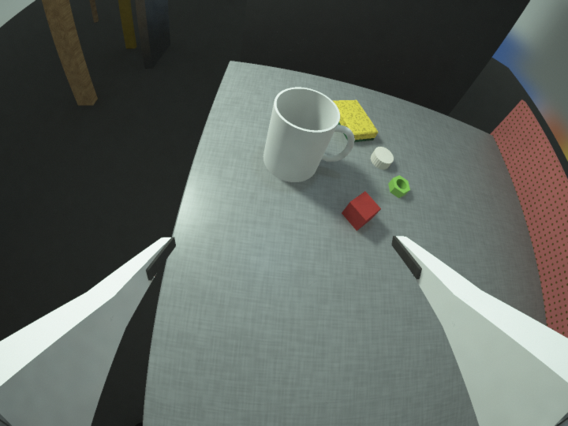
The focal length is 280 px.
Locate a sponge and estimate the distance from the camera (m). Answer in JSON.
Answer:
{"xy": [356, 120], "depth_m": 0.490}

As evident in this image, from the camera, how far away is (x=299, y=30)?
696mm

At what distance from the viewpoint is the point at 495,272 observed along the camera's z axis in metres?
0.424

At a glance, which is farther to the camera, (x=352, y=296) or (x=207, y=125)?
(x=207, y=125)

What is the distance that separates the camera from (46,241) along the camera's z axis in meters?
1.061

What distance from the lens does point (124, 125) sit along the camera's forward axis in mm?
1467

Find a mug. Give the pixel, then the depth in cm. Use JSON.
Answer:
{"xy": [297, 144], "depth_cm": 35.3}

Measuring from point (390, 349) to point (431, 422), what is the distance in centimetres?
14.1

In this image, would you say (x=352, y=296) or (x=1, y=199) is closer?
(x=352, y=296)

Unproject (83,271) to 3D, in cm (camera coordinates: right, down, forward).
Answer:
(-92.8, 27.2, 105.0)

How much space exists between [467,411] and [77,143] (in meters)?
1.999

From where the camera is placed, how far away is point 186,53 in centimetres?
189.6

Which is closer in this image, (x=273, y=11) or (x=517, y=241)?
(x=517, y=241)

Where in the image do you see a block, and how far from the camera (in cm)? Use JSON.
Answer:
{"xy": [360, 211], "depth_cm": 38.3}

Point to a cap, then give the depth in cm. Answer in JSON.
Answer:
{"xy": [382, 158], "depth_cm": 46.5}

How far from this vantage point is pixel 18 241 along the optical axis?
1.014 meters

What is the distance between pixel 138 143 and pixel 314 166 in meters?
1.380

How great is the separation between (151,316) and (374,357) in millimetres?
1017

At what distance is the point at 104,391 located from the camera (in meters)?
0.837

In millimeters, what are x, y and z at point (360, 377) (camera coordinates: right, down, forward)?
(98, 211, 309)

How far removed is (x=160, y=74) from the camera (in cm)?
172.9

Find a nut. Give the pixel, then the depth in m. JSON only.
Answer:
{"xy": [401, 184], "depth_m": 0.462}
